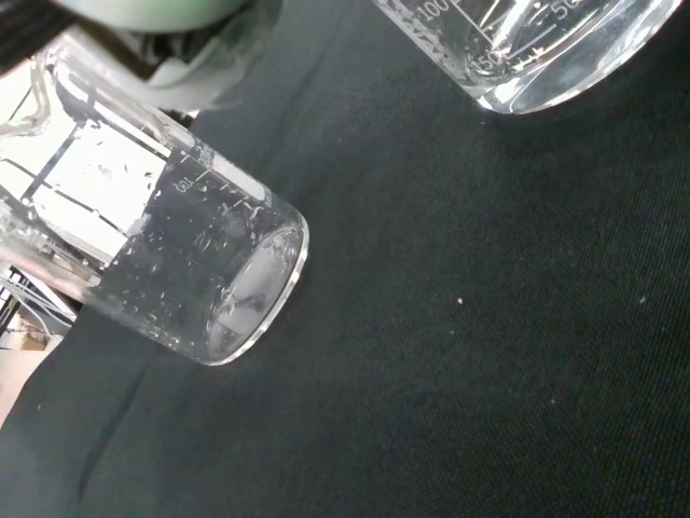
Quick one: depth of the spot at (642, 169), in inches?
5 in
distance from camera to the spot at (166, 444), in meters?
0.22 m
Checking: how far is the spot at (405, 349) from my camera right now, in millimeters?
148 mm
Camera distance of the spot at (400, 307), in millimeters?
159 mm
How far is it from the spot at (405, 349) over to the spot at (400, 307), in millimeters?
14 mm
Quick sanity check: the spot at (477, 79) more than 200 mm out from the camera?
no
